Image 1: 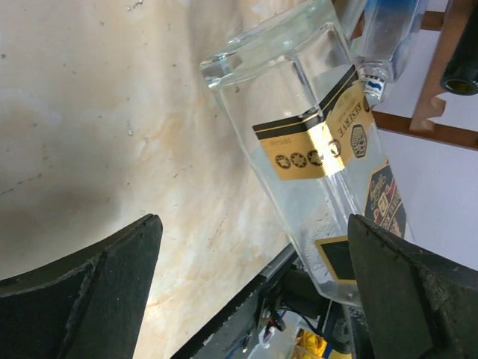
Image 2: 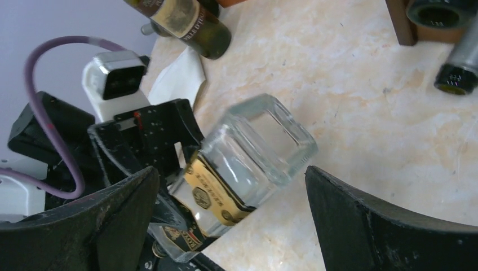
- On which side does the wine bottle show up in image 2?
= right
